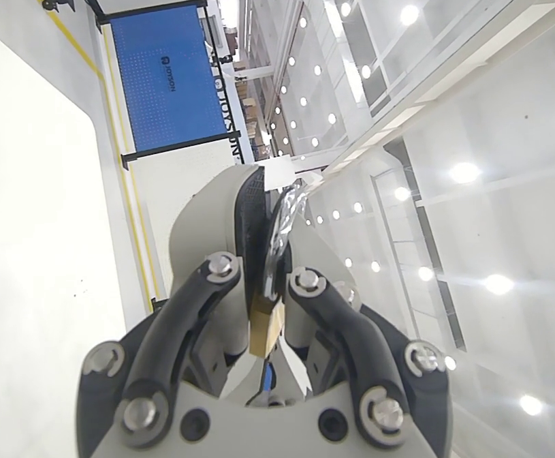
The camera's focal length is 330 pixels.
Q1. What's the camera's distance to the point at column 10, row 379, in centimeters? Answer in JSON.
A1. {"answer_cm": 30.7}

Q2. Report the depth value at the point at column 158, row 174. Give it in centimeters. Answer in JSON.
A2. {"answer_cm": 307.7}

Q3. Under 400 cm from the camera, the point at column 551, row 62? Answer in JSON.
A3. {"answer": false}

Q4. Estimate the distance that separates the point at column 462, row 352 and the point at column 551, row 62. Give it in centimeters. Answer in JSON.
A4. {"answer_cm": 674.5}

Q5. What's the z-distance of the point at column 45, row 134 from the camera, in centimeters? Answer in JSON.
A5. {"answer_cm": 44.1}

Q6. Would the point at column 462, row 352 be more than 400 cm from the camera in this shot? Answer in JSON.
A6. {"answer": true}

